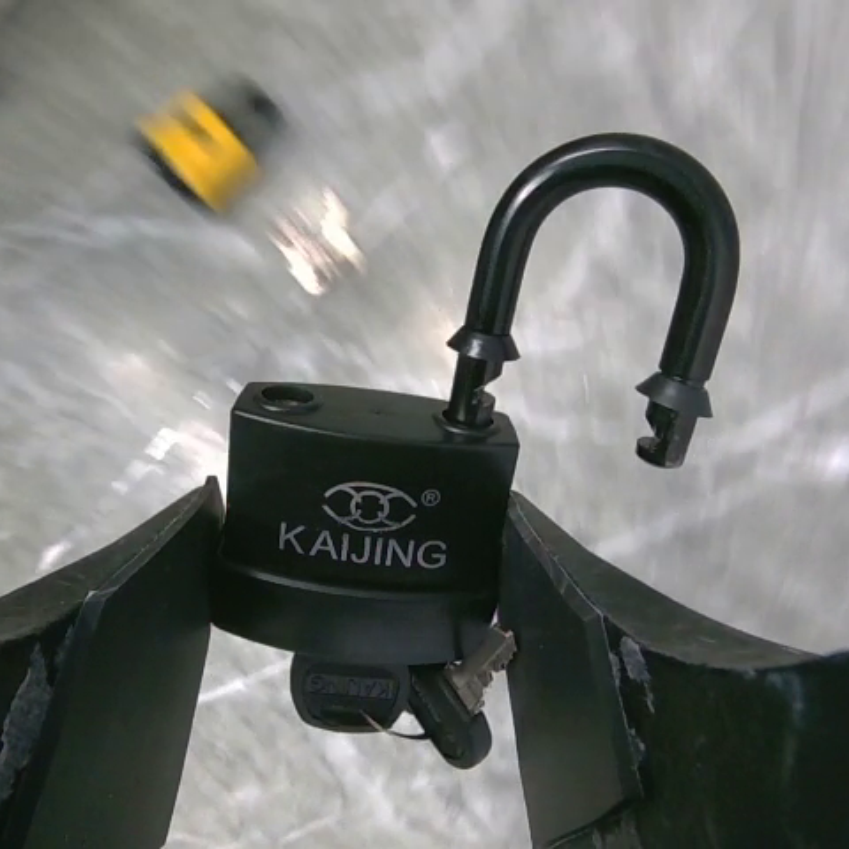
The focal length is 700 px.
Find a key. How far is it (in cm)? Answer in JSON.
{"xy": [338, 697], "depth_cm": 13.6}
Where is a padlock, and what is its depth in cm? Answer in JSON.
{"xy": [370, 496], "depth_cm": 12.6}
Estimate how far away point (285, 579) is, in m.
0.128
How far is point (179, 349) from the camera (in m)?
0.375
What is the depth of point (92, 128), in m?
0.402
